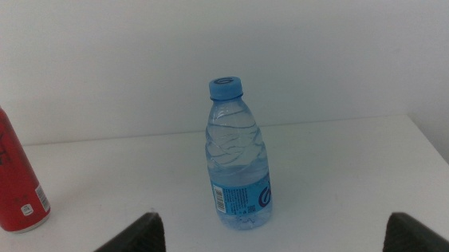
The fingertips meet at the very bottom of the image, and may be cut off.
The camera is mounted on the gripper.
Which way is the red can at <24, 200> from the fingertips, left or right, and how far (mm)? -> left: 280 millimeters
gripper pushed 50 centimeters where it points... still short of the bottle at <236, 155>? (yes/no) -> no
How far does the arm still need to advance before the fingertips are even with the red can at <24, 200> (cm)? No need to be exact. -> 28 centimeters
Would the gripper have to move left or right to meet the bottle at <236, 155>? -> left
